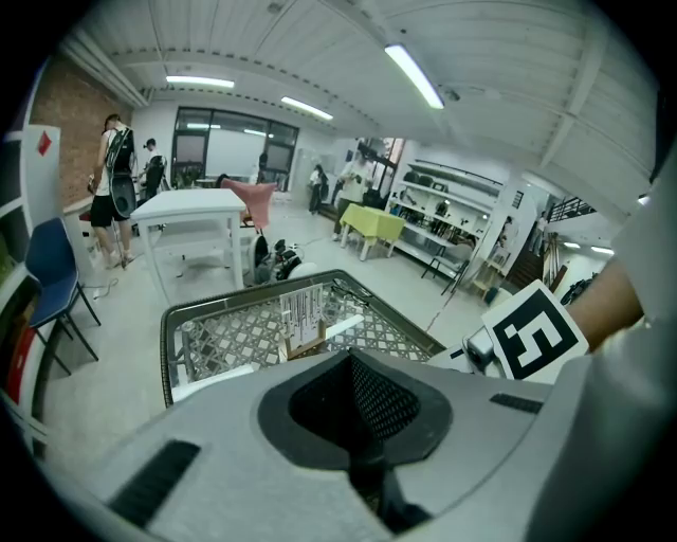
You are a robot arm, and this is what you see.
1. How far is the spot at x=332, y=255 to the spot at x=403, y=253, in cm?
187.6 cm
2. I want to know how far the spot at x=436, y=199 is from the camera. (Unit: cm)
298.5 cm.
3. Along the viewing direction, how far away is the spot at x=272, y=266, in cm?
Around 121.7 cm.
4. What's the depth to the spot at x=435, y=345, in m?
I'd say 0.418 m.
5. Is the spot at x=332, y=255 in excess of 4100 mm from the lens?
No
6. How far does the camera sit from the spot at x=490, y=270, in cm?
Around 239.7 cm.
